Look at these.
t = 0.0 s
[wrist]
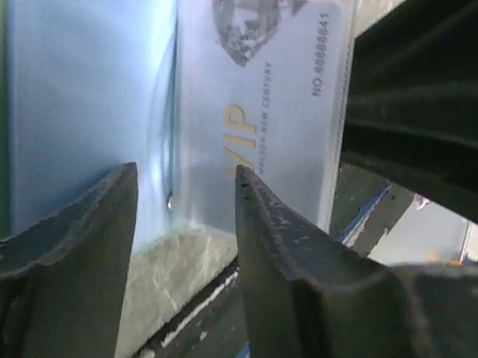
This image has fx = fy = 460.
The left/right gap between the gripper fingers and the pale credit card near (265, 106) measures 2.4 cm right.
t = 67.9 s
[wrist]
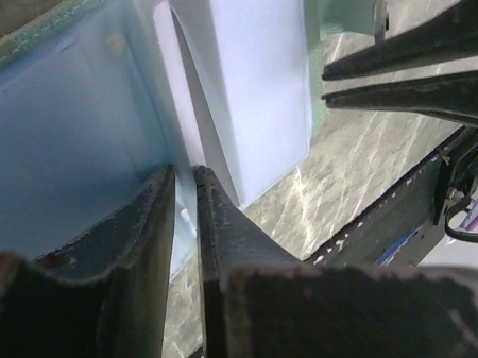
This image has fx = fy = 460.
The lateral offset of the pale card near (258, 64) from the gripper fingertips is 2.3 cm right.
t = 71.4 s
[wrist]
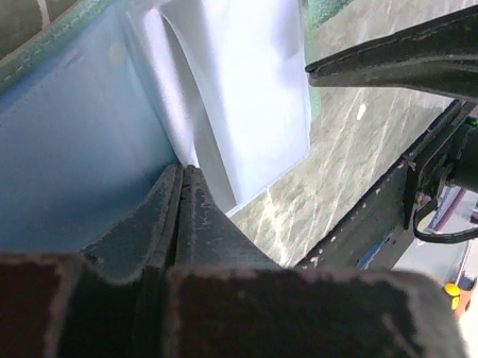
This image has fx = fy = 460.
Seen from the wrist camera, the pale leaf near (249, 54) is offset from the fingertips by 2.0 cm right.
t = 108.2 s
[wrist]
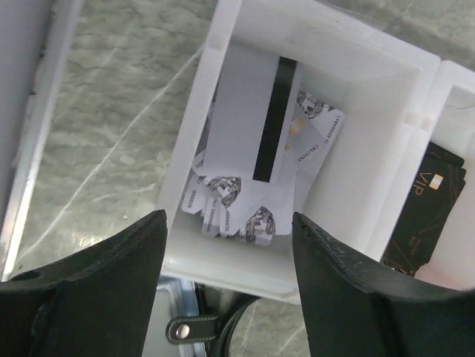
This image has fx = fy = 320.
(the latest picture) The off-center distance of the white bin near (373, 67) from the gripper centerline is 8.4 cm right.
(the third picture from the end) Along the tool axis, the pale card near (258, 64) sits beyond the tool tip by 2.6 cm.
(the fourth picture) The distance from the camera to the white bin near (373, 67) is 19.0 cm.
